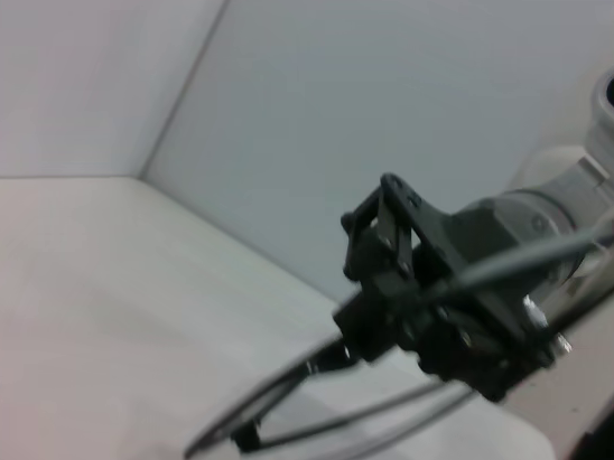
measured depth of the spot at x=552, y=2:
29 inches
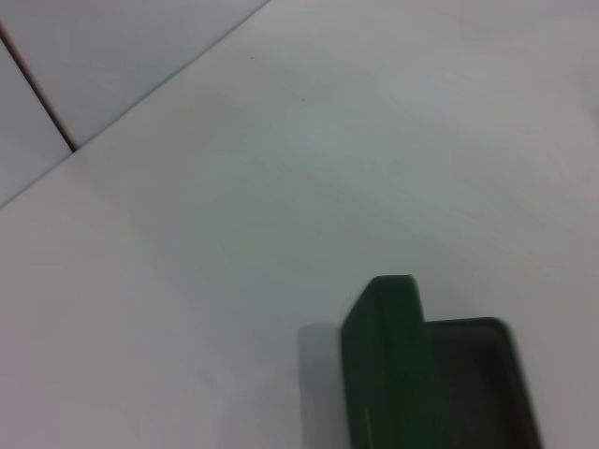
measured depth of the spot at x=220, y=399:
11 inches
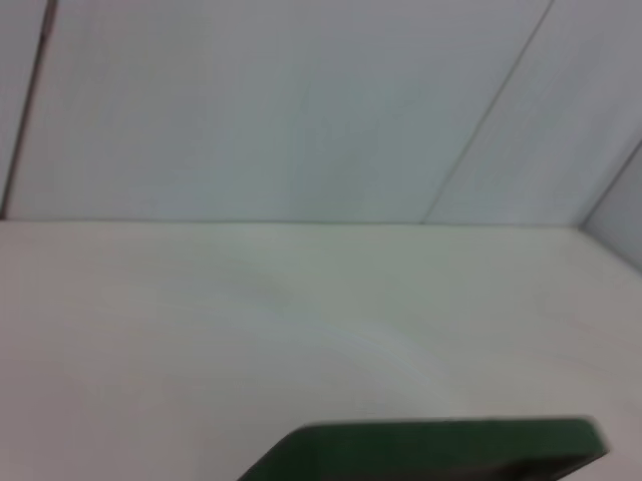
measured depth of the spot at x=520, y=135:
24 inches
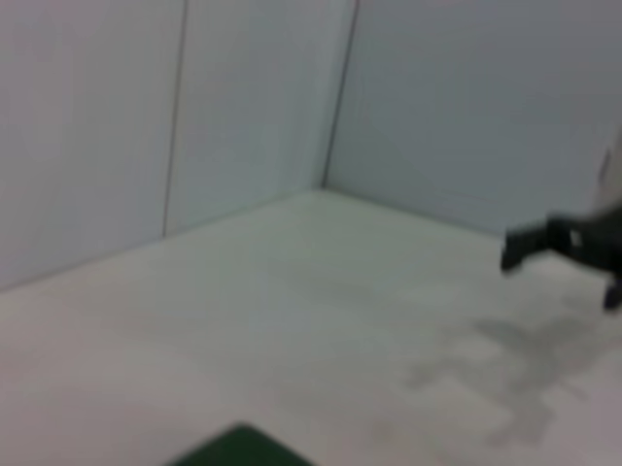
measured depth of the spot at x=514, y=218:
33 inches
